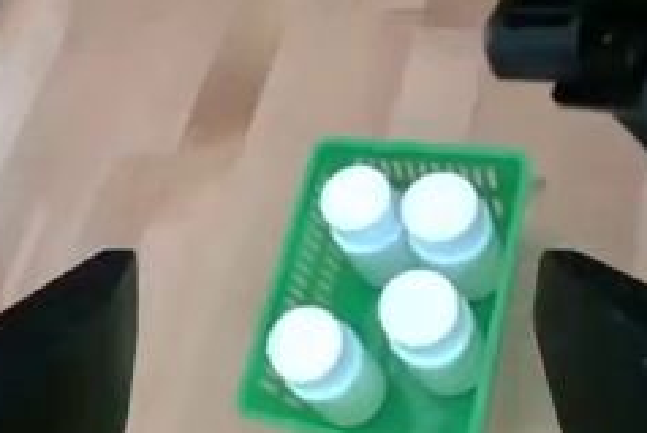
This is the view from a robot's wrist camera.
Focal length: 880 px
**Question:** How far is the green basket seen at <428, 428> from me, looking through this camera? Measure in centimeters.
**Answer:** 42cm.

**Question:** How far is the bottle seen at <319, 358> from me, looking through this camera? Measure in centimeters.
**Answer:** 40cm.

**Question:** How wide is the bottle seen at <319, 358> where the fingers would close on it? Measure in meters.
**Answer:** 0.04m.

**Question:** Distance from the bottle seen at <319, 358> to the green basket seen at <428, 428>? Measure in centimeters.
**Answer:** 7cm.

